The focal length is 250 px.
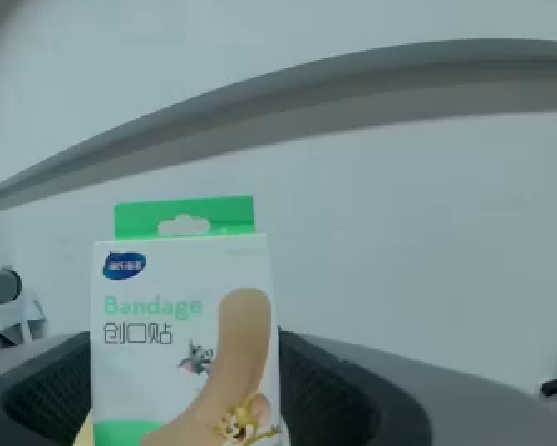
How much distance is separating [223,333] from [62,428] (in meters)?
0.063

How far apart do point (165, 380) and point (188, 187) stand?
84.0cm

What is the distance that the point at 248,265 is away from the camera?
3.51 inches

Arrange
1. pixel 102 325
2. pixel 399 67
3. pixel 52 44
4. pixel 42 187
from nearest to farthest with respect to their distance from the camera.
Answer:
pixel 102 325, pixel 399 67, pixel 52 44, pixel 42 187

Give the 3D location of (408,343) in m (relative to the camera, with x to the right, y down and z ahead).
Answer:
(0.413, 0.357, 0.751)

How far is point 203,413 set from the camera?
70 millimetres

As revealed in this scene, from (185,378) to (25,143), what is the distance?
1.524 m

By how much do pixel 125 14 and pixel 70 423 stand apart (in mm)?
1162

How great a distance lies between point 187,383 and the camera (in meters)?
0.072

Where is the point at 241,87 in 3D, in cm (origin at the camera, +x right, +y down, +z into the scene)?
(-8.3, -37.9, 65.3)

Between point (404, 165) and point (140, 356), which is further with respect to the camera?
point (404, 165)

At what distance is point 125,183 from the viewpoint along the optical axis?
2.924 feet

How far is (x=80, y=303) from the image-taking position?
1.012 m

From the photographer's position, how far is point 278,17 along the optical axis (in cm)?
58.6

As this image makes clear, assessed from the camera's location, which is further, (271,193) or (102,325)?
(271,193)

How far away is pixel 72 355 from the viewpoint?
0.185 ft

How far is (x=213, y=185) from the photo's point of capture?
2.702ft

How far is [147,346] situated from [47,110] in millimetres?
1345

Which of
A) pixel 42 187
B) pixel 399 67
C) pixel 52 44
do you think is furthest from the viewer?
pixel 42 187

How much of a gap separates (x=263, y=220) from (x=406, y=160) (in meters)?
0.452

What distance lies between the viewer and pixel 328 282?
2.569 ft

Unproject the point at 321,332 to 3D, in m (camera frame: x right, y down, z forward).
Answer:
(0.148, 0.338, 0.795)

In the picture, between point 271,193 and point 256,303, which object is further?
point 271,193
